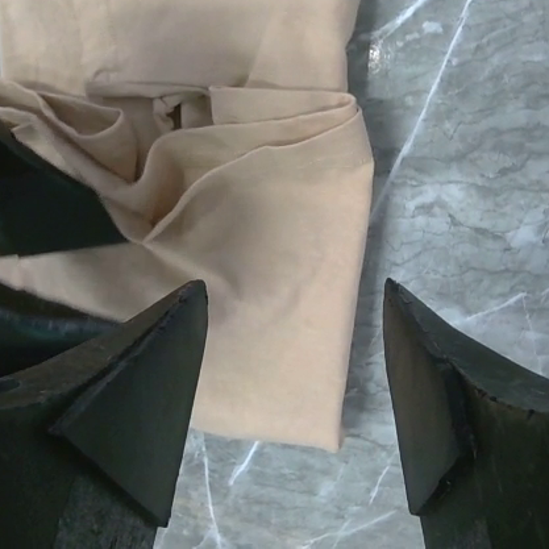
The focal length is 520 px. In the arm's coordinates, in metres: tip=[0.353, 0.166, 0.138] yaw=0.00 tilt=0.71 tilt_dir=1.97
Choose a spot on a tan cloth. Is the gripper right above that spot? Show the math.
Tan cloth: pixel (132, 19)
Going straight down, the gripper lands at: (381, 214)
Offset right in the picture ≈ -0.132 m
Offset up in the picture ≈ 0.099 m
Picture right, in the arm's axes = (cos(yaw), sin(yaw)) = (cos(0.00), sin(0.00)) = (1.000, 0.000)
Picture up, in the arm's axes = (-sin(yaw), cos(yaw)) = (0.000, 1.000)
Move = offset right × picture right + offset up × picture up = -0.132 × (1.000, 0.000) + 0.099 × (0.000, 1.000) = (-0.132, 0.099) m
New position = tip + move = (0.353, 0.166) + (-0.132, 0.099) = (0.221, 0.265) m
Length of the move = √((-0.132)² + 0.099²) = 0.165 m
Lined up (within 0.02 m)? 0.165 ≥ 0.02, so no
